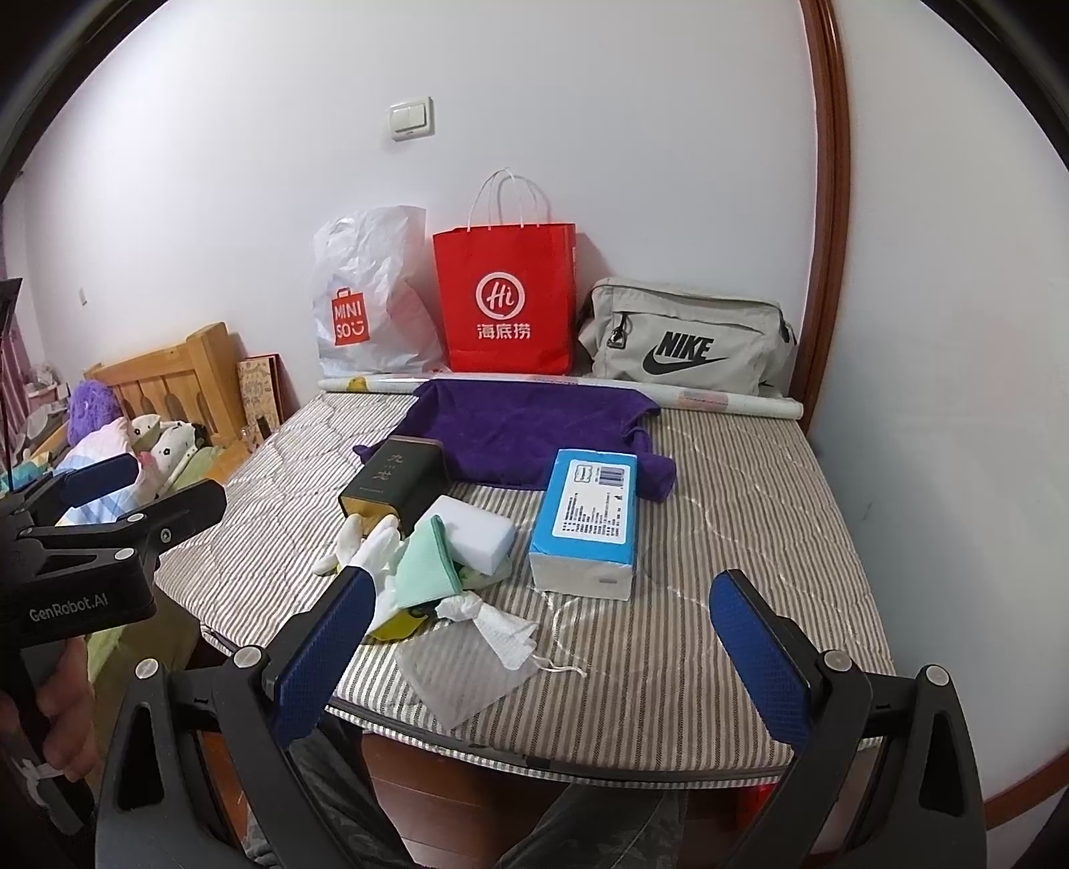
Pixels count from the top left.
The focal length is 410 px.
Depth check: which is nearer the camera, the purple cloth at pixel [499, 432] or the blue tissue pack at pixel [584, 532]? The blue tissue pack
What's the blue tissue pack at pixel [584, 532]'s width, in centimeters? 9.0 cm
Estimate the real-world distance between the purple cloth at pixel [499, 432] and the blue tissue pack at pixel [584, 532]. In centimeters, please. 27.5 cm
